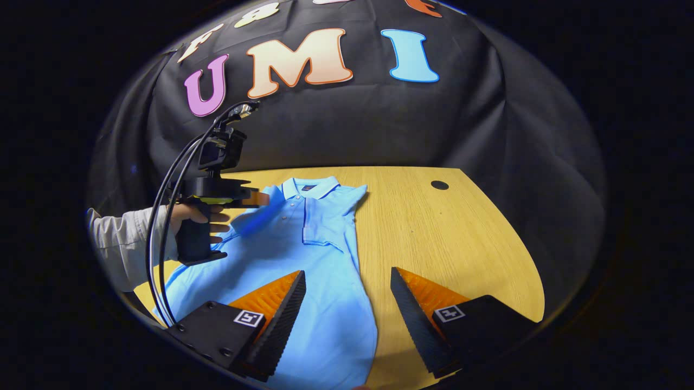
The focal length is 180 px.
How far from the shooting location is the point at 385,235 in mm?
299

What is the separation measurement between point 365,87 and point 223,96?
0.496m

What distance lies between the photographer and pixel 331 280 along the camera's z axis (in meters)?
0.225

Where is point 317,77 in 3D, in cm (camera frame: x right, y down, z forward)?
(-9.1, -41.9, 39.4)

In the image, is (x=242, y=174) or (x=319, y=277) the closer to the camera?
(x=319, y=277)

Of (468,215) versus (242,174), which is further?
(242,174)

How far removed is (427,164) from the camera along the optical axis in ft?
1.917

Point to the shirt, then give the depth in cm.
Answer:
[282, 254], 26.9 cm

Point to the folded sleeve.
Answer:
(325, 225)

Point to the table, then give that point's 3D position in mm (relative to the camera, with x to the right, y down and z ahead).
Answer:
(434, 232), at (163, 71, 291)

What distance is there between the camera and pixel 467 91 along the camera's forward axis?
40.0cm

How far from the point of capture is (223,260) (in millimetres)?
245

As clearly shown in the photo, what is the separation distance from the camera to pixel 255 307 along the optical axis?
75mm

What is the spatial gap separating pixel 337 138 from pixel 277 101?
0.252m

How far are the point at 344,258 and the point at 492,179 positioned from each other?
0.773m

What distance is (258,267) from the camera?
0.795 ft

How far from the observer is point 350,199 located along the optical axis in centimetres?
38.8

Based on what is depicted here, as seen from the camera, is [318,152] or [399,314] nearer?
[399,314]

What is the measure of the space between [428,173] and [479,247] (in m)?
0.328

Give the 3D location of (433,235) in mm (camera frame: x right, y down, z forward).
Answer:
(157, 76, 284)
